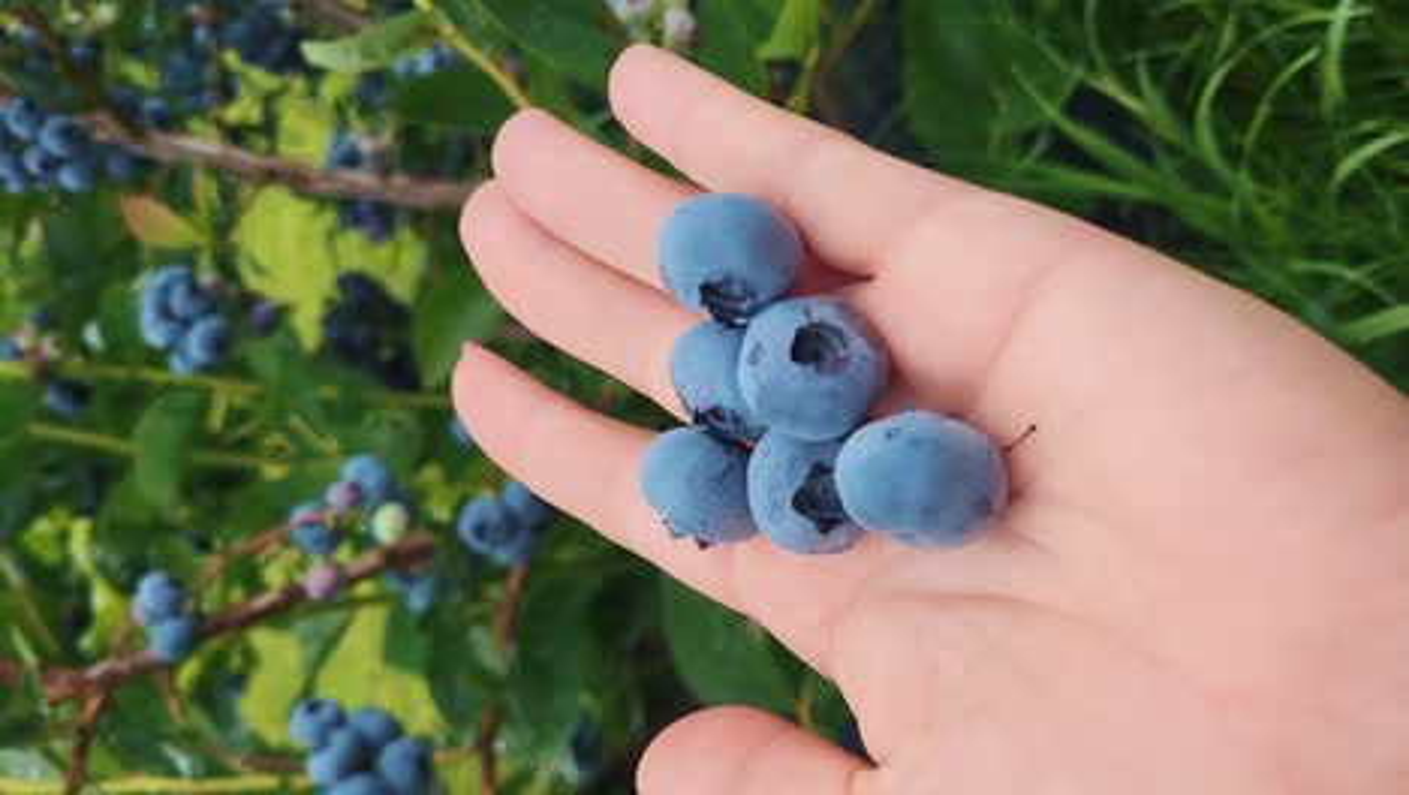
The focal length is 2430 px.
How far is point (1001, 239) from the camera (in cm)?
41.4
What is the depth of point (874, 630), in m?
0.410
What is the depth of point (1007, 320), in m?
0.410
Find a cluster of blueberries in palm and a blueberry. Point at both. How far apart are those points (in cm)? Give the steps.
Cluster of blueberries in palm: pixel (796, 408), depth ≈ 39.1 cm
Blueberry: pixel (922, 480), depth ≈ 37.8 cm
Difference in the image plane ≈ 2.2 cm
Depth difference = 39.1 − 37.8 = 1.3 cm
Distance = √(difference in the image plane² + depth difference²) = √(2.2² + 1.3²) = 2.6 cm
